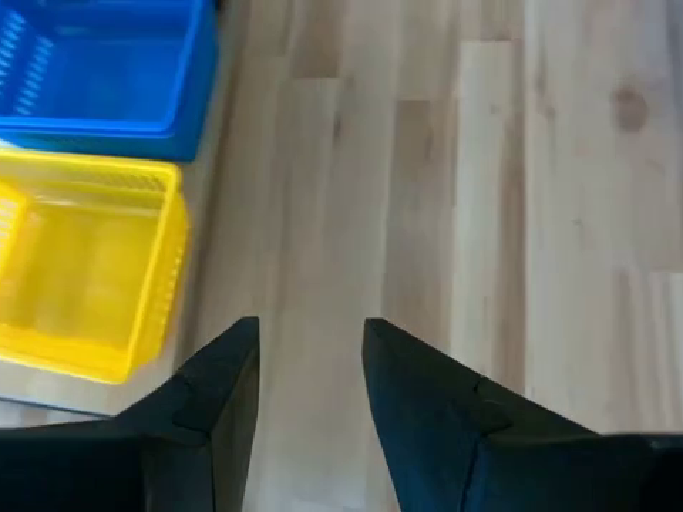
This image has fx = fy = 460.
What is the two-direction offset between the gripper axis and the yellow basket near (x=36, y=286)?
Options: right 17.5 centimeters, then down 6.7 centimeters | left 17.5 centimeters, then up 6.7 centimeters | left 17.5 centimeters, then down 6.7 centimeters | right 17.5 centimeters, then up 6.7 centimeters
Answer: left 17.5 centimeters, then down 6.7 centimeters
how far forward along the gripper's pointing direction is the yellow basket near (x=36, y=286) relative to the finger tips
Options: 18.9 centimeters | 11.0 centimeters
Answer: 18.9 centimeters
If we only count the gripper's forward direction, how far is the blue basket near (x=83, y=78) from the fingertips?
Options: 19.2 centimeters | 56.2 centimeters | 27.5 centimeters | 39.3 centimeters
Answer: 27.5 centimeters
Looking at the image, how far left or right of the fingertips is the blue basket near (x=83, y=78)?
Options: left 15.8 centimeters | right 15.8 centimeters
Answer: left 15.8 centimeters
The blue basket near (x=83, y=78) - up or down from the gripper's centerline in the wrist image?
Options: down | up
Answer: up
